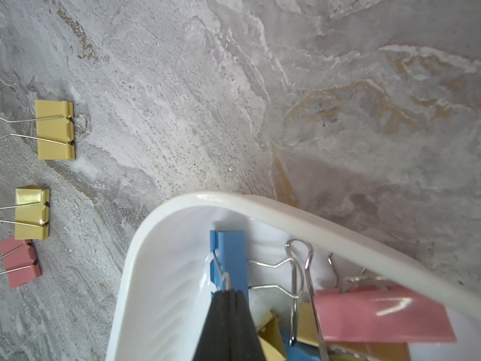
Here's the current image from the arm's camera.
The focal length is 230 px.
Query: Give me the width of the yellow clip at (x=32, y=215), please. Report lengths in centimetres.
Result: 3.2 centimetres
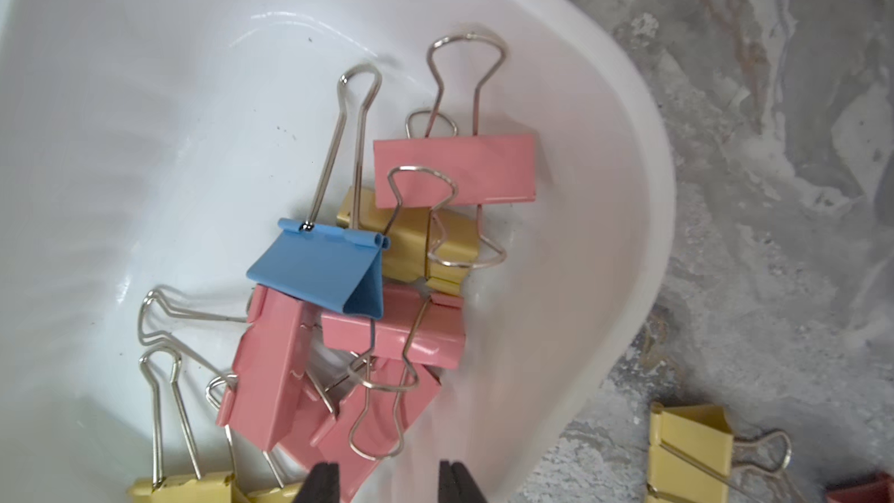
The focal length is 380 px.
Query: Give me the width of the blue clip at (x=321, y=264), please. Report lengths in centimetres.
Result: 2.7 centimetres
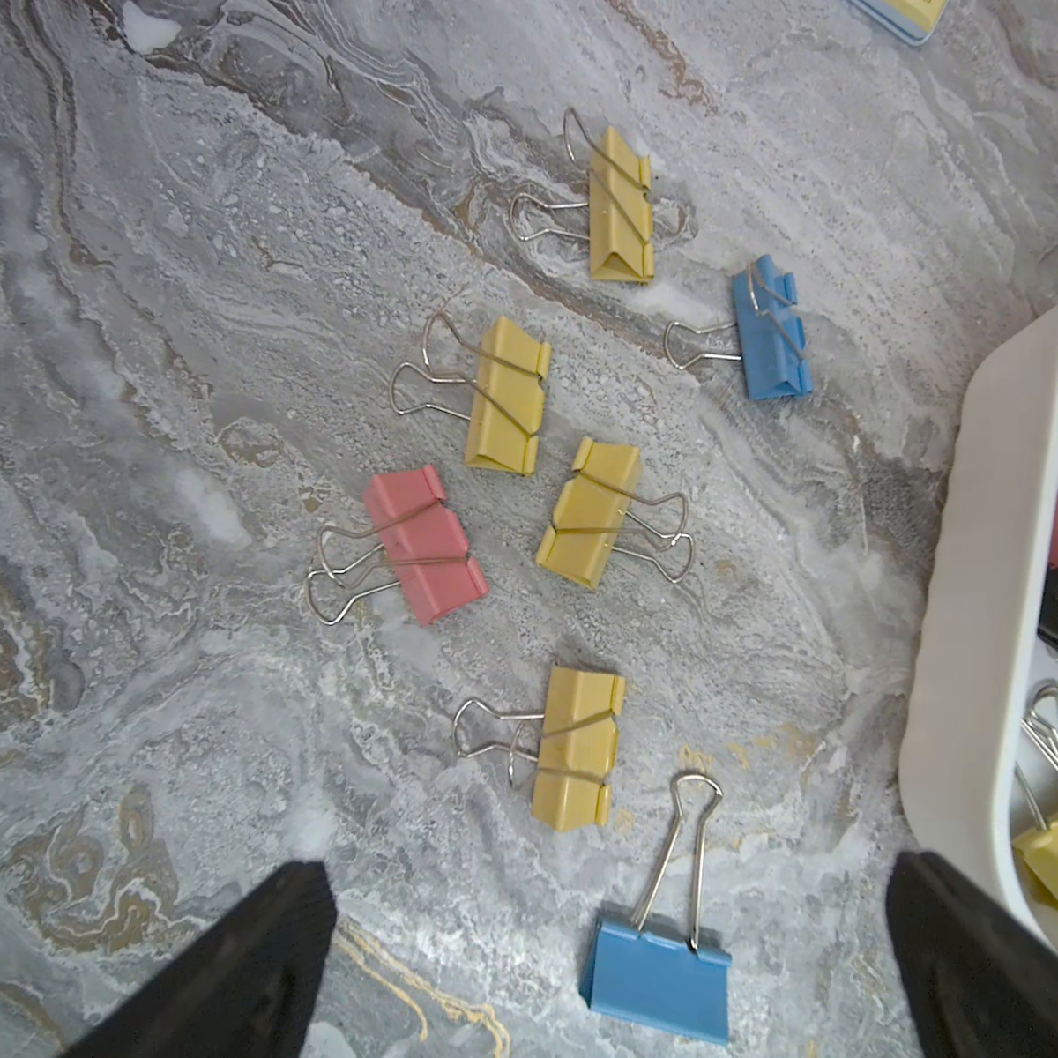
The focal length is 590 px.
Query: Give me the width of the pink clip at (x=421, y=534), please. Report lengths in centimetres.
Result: 2.8 centimetres
